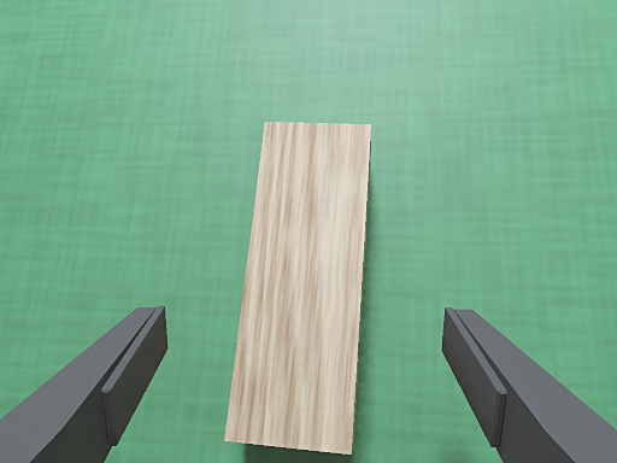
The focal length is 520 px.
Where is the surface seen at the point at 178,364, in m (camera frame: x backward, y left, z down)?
(-0.174, 0.043, 0.045)

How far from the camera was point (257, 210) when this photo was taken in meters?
0.160

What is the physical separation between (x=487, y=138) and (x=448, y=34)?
0.153 feet

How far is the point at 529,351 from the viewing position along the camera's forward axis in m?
0.163

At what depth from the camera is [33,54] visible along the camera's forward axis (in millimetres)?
220

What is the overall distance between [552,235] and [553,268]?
11 millimetres

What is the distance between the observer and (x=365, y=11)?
20.9cm

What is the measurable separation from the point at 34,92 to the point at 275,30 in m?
0.103

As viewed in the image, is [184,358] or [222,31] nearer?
[184,358]

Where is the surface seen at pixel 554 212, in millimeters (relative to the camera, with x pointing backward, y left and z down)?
(-175, -83, -6)

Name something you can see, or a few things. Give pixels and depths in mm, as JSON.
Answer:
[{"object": "block", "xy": [303, 291], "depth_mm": 151}]

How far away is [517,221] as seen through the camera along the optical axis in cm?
17.6

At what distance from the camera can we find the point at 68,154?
0.203m

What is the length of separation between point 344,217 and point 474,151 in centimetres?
6.1

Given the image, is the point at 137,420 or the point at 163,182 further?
the point at 163,182

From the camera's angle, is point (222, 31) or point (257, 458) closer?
point (257, 458)

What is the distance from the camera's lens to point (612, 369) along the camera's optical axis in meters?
0.159

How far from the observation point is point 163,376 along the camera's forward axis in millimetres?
173
